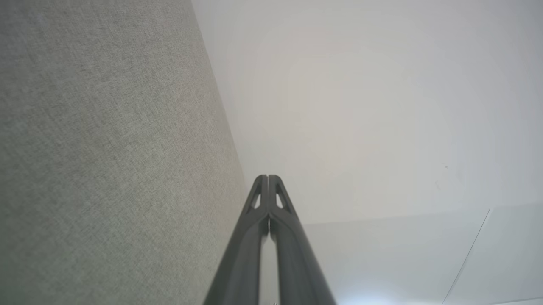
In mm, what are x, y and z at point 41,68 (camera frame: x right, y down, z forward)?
(-134, -44, 114)

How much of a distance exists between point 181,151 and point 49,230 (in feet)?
0.442

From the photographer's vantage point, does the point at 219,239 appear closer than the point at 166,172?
No

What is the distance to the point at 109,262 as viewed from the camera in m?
0.141

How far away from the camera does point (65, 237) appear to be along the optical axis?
0.387 ft

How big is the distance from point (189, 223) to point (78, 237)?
0.116 metres

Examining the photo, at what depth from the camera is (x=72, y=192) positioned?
4.88 inches

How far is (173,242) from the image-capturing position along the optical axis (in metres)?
0.206

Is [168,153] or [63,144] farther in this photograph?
[168,153]

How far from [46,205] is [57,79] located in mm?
76

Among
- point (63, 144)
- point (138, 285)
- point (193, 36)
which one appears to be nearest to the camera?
point (63, 144)

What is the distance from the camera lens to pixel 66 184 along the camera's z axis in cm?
12.1

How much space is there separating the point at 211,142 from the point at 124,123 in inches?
6.18

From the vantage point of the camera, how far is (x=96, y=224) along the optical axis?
136 mm

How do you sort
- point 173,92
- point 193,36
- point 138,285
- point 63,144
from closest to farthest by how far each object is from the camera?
point 63,144 < point 138,285 < point 173,92 < point 193,36

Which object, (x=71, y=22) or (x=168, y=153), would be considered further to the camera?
(x=168, y=153)

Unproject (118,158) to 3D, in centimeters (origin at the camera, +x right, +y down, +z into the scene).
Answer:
(-11.8, 1.2, 15.8)

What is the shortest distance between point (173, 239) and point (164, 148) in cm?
9.3

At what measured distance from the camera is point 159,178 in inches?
7.71

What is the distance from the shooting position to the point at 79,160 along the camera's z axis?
0.428 feet

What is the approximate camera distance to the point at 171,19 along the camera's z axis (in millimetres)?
262

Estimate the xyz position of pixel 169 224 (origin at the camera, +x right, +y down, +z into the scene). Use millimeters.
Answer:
(-100, 81, 202)

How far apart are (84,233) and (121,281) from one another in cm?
5.2
